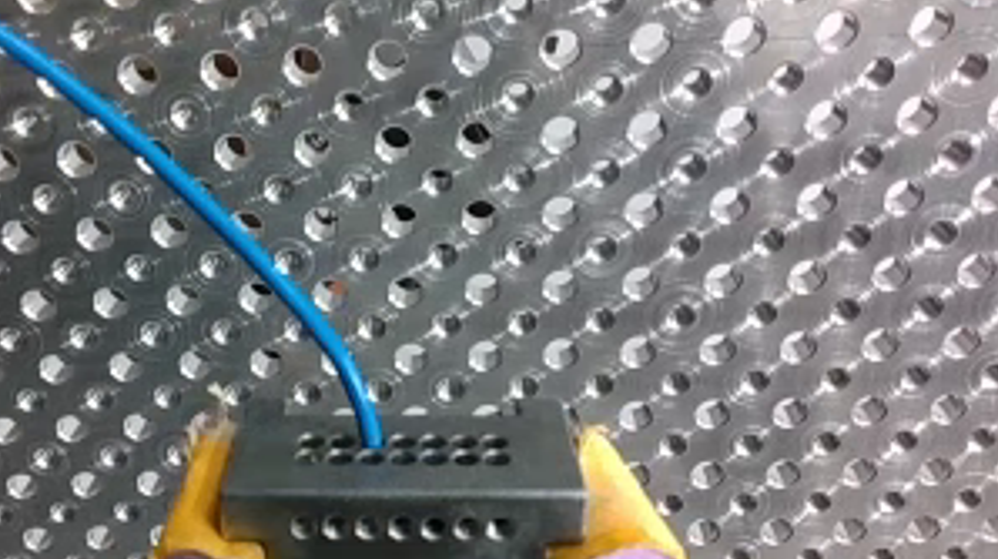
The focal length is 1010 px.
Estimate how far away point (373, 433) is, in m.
0.121
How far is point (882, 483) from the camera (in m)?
0.280
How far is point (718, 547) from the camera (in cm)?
29.5
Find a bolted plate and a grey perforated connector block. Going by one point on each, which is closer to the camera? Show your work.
Bolted plate: at (644, 152), depth ≈ 24.1 cm
Grey perforated connector block: at (453, 500), depth ≈ 11.1 cm
Compare the depths: 11.1 < 24.1
Closer: grey perforated connector block
